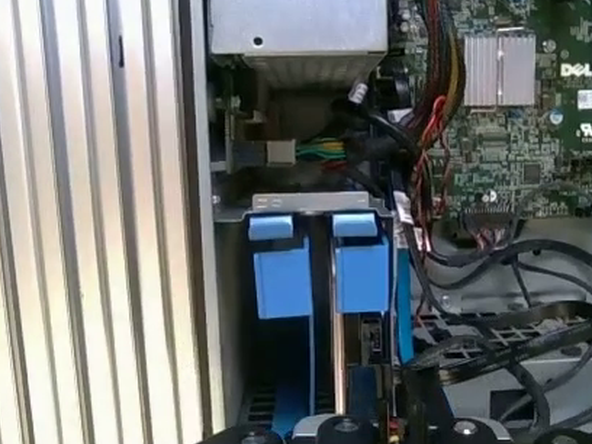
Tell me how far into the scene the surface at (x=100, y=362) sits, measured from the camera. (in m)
0.38

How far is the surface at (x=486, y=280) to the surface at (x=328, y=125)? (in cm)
15

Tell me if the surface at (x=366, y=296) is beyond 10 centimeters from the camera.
Yes.

